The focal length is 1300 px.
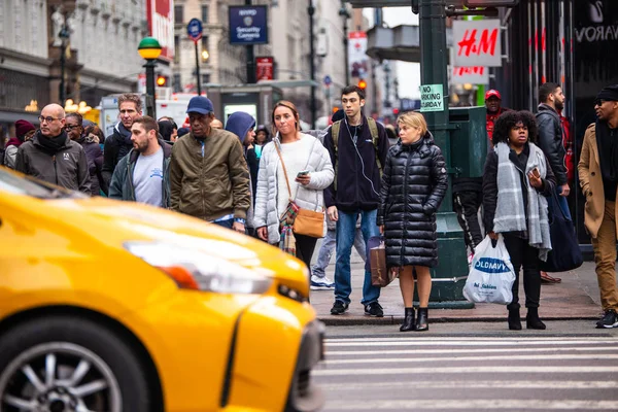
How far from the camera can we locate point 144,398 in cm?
543

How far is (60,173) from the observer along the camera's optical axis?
11016mm

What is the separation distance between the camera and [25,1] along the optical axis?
6122 cm

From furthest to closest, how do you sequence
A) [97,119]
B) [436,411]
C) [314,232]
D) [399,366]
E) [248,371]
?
[97,119], [314,232], [399,366], [436,411], [248,371]

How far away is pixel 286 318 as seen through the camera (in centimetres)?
559

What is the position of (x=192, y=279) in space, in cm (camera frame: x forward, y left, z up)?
(552, 50, -31)

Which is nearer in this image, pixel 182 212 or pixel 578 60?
pixel 182 212

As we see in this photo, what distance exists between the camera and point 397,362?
28.9 ft

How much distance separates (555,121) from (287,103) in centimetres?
378

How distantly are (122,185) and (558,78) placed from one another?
10195mm

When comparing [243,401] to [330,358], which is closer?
[243,401]

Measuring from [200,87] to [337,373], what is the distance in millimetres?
44761

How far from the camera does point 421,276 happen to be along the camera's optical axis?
34.8 ft

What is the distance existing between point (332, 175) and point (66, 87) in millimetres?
56708

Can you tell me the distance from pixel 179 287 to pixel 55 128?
587 centimetres

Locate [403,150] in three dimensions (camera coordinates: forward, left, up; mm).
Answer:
(10523, -761, 445)

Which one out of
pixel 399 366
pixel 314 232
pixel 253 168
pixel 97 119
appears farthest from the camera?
pixel 97 119

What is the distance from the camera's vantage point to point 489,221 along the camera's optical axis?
10.6m

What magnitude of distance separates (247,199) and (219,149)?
442mm

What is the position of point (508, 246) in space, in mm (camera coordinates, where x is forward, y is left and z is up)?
(10688, -1634, -334)

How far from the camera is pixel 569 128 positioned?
53.2ft

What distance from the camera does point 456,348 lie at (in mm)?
9391

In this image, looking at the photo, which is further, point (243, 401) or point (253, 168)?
point (253, 168)
